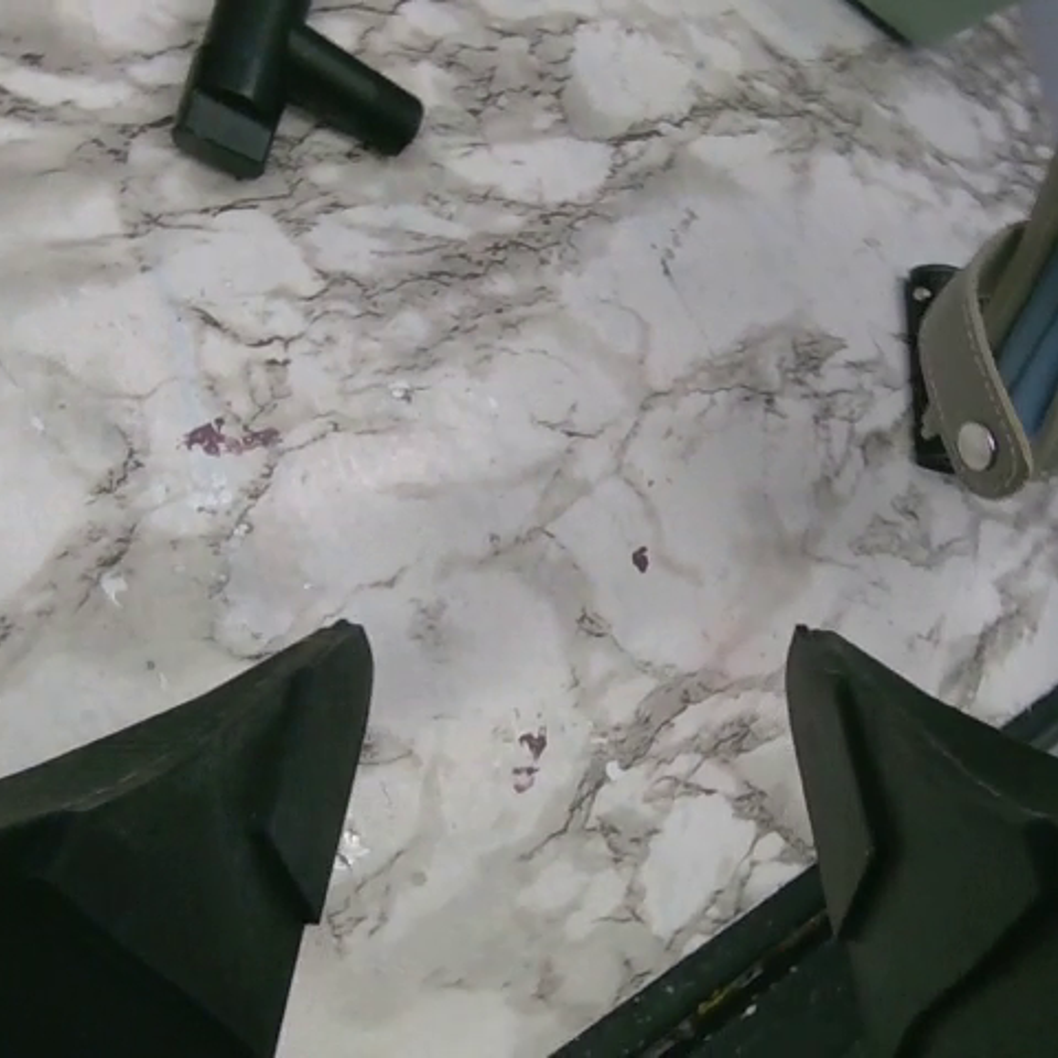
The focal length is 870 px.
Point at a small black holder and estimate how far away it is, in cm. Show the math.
Position in the image: (263, 60)
Opposite edges: (186, 89), (402, 89)
Span in pixels = 402 - 186 = 216 px
Actual span ≈ 6.4 cm
Distance from the camera = focal length · actual span / span in pixels = 870 · 6.4 / 216 = 25.8 cm
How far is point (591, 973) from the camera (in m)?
0.283
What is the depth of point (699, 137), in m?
0.376
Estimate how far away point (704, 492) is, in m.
0.346
